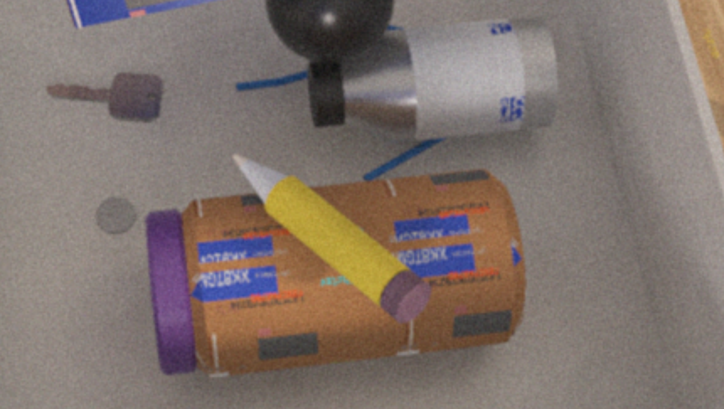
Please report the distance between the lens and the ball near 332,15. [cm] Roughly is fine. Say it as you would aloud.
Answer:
sixty-one centimetres
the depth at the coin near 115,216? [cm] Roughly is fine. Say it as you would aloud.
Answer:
sixty-five centimetres
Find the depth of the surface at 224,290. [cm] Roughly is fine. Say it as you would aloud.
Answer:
fifty-seven centimetres
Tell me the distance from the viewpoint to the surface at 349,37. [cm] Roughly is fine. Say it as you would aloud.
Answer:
sixty-two centimetres
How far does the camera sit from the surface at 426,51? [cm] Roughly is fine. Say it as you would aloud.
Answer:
sixty-four centimetres
